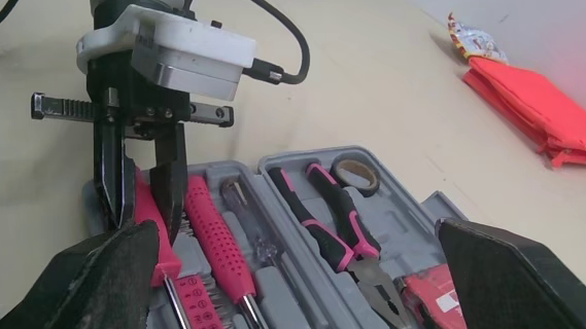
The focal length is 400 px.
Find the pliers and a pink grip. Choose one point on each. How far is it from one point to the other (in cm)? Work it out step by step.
Pliers: pixel (350, 251), depth ≈ 27.7 cm
Pink grip: pixel (217, 243), depth ≈ 25.2 cm
Gap across the image ≈ 8.8 cm
Depth gap = 27.7 − 25.2 = 2.5 cm
Total distance = √(gap across the image² + depth gap²) = √(8.8² + 2.5²) = 9.1 cm
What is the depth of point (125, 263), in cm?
7.7
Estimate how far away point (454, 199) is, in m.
0.395
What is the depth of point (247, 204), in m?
0.290
